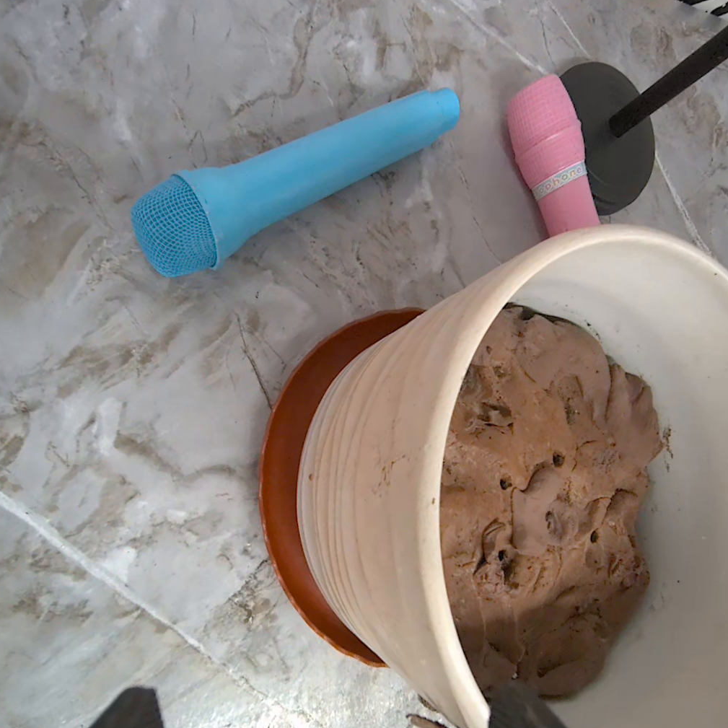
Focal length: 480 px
The terracotta saucer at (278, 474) lies roughly 201 millimeters from the fingertips.
The Euclidean distance from the gripper fingertips to the wide cream-white ribbed ceramic pot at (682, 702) is 213 millimeters.
